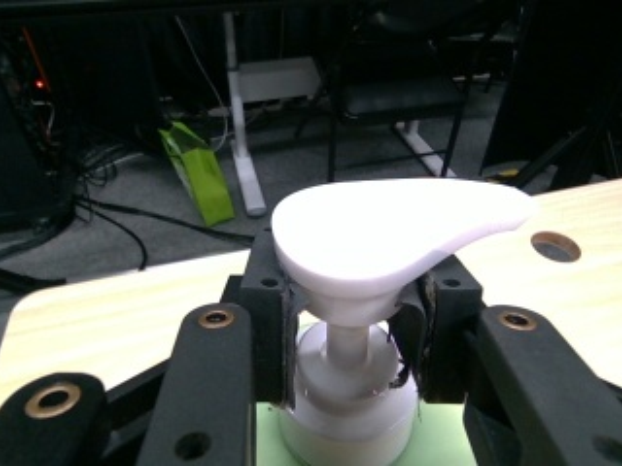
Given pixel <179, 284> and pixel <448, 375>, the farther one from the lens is pixel <179, 284>.
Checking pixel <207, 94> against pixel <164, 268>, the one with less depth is pixel <164, 268>.
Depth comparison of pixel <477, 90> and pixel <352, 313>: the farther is pixel <477, 90>.
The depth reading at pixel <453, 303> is 8.1 cm.
